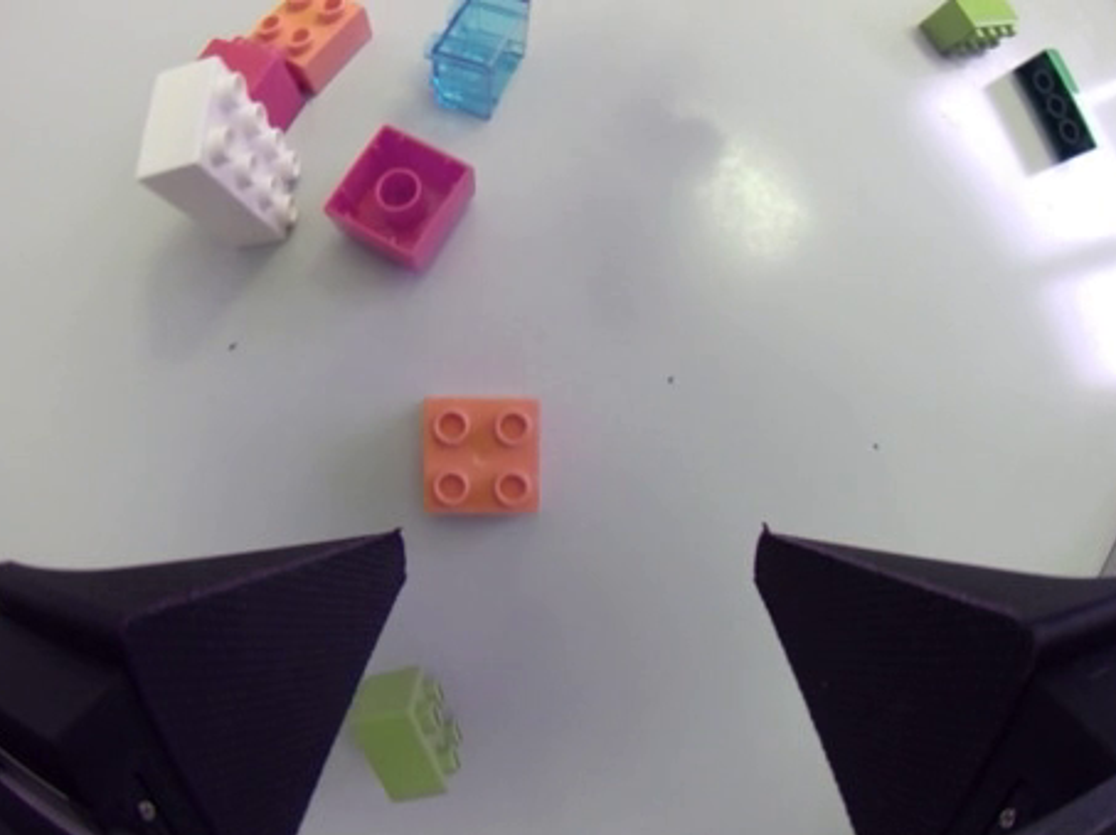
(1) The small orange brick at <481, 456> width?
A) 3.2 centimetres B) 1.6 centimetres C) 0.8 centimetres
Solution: A
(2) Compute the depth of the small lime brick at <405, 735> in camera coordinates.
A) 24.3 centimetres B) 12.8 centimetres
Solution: B
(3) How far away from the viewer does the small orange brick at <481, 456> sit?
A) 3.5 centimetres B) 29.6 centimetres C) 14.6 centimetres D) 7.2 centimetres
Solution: C
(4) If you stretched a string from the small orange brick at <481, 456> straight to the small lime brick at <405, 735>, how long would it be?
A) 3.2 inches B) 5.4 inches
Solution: A
